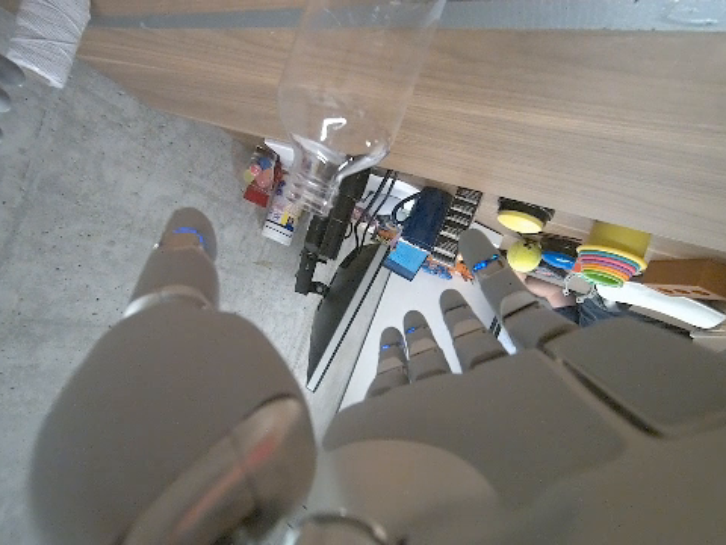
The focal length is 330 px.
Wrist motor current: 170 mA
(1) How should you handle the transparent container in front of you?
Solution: Close the fingers around it gently and evenly so it doesn't get crushed or slip.
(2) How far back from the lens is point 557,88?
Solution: 9.3 inches, roughly.
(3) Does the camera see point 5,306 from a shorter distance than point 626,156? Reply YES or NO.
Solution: NO
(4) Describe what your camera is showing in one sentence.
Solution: My grey robotic fingers are spread in front of a wooden surface with a clear, transparent container near it, while a cluttered white desk with a monitor and colourful objects is visible beyond.
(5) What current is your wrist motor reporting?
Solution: My wrist motor is reporting 170 mA.
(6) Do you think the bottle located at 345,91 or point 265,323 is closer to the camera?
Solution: That's the bottle located at 345,91.
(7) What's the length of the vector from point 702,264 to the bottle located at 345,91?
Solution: Around 23.6 inches.
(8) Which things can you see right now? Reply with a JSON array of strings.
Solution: ["grey robotic fingers", "clear bottle-like container", "wood-grain surface", "monitor", "white desk", "blue square item", "stack of colourful rings or cups", "yellow-green ball", "black cables", "grey concrete surface"]
